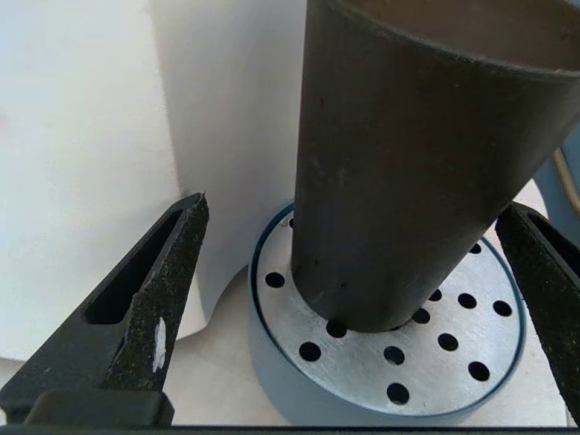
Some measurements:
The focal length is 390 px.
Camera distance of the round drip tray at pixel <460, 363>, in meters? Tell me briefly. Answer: Estimated at 0.159 m.
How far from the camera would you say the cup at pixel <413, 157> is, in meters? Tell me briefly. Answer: Around 0.093 m.
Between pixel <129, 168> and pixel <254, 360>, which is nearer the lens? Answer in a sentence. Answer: It's pixel <129, 168>.
